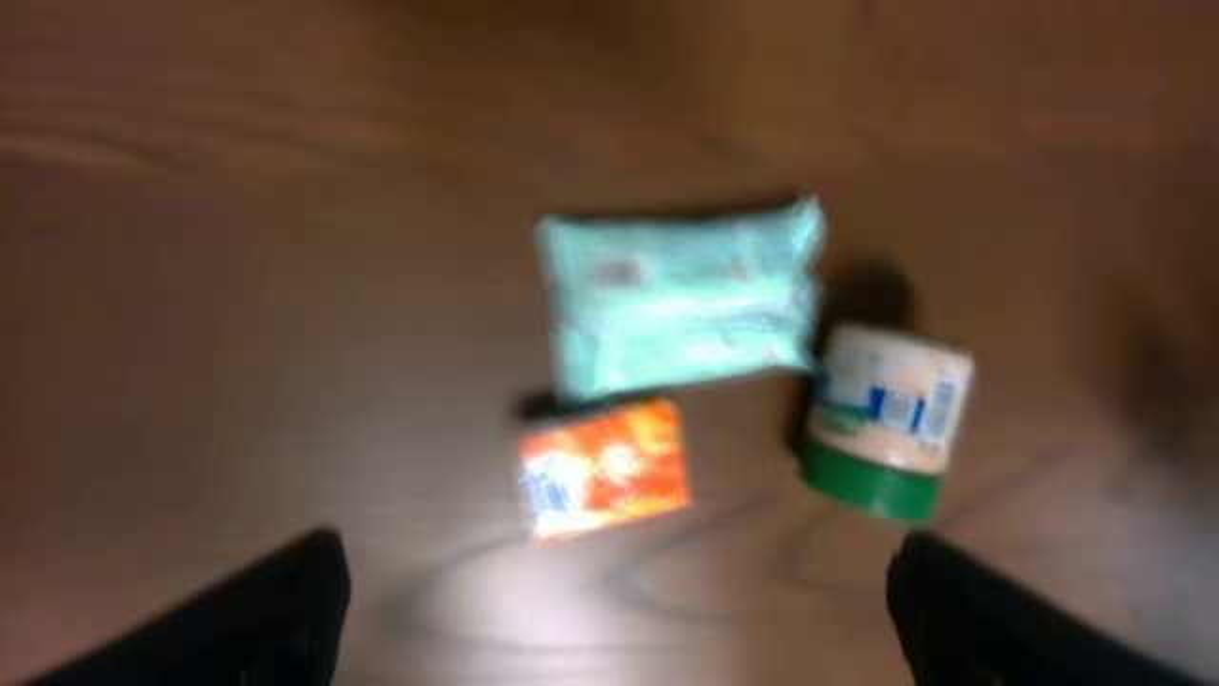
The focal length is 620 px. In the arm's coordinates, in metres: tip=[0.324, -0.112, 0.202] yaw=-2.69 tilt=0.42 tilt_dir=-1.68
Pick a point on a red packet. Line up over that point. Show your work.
Red packet: at (602, 464)
Where the gripper would land: (510, 367)
Error right in the picture: about 0.038 m
Error up in the picture: about -0.040 m
Picture right, in the arm's axes = (cos(yaw), sin(yaw)) = (cos(-2.69), sin(-2.69)) = (-0.900, -0.436)
Picture up, in the arm's axes = (-sin(yaw), cos(yaw)) = (0.436, -0.900)
Move = error right * picture right + error up * picture up = 0.038 * (-0.900, -0.436) + (-0.040) * (0.436, -0.900) = (-0.052, 0.019) m
Target = tip + move = (0.324, -0.112) + (-0.052, 0.019) = (0.272, -0.093) m
Distance to move = sqrt((-0.052)^2 + 0.019^2) = 0.055 m
Lined up before the move (within 0.02 m)? 0.055 >= 0.02, so no
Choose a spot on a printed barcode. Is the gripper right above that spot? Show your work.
Printed barcode: at (945, 389)
Where the gripper would land: (510, 367)
Error right in the picture: about 0.189 m
Error up in the picture: about -0.004 m
Picture right, in the arm's axes = (cos(yaw), sin(yaw)) = (cos(-2.69), sin(-2.69)) = (-0.900, -0.436)
Picture up, in the arm's axes = (-sin(yaw), cos(yaw)) = (0.436, -0.900)
Move = error right * picture right + error up * picture up = 0.189 * (-0.900, -0.436) + (-0.004) * (0.436, -0.900) = (-0.172, -0.079) m
Target = tip + move = (0.324, -0.112) + (-0.172, -0.079) = (0.152, -0.191) m
Distance to move = sqrt((-0.172)^2 + (-0.079)^2) = 0.189 m
Lined up (within 0.02 m)? 0.189 >= 0.02, so no
